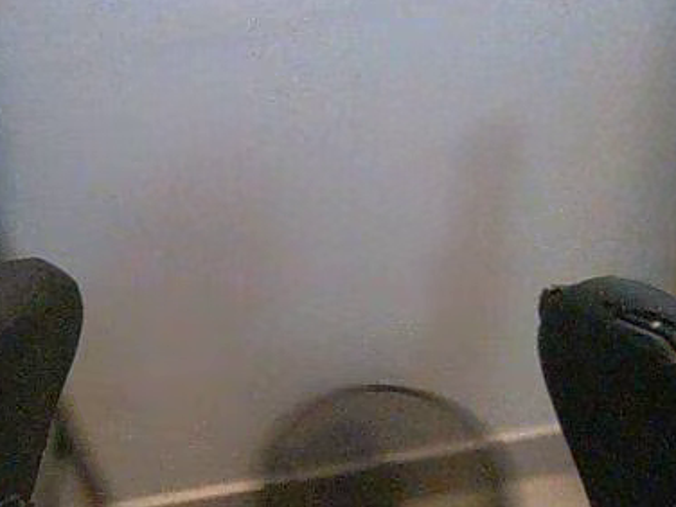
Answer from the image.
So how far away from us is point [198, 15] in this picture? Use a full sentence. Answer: Point [198, 15] is at a depth of 23.2 inches.
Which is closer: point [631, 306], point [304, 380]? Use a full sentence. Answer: In the comparison between point [631, 306] and point [304, 380], the closer to the camera is point [631, 306].
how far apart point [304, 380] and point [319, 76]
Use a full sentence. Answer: The vector from point [304, 380] to point [319, 76] has a length of 14.6 inches.
